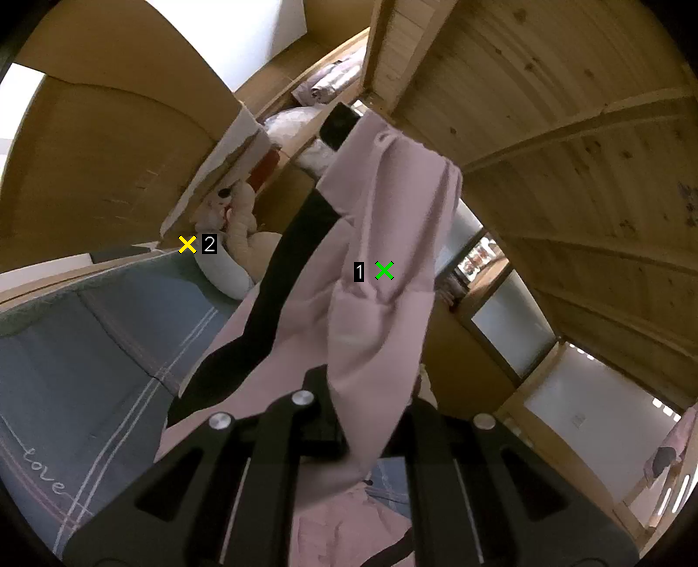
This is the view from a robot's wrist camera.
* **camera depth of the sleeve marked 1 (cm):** 7.7
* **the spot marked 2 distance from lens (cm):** 76.2
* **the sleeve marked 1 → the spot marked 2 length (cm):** 87.7
